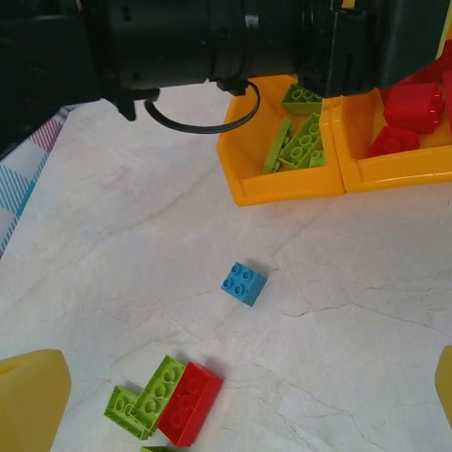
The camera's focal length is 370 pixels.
I'd like to know the width of the lego at (243, 282). (Unit: centimetres) A rough figure will do. -> Roughly 4 centimeters
Quick one: depth of the lego at (243, 282)? (Unit: centimetres) A rough figure will do. -> Roughly 36 centimeters
